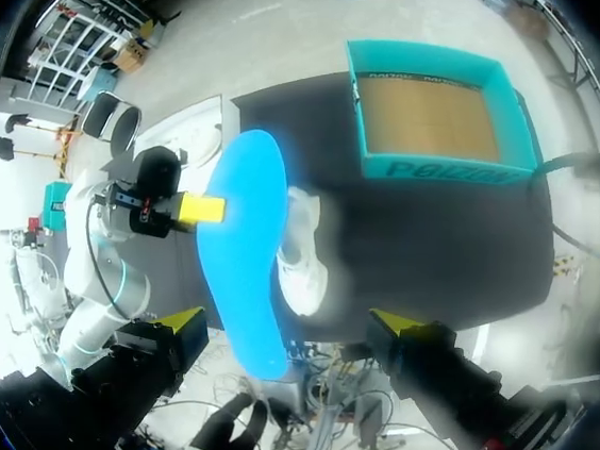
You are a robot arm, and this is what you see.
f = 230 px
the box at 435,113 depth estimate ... 44 cm.
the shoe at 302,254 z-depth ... 43 cm.
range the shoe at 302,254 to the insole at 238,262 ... 25 cm.
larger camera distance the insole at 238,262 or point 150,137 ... Point 150,137.
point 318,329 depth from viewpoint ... 53 cm.
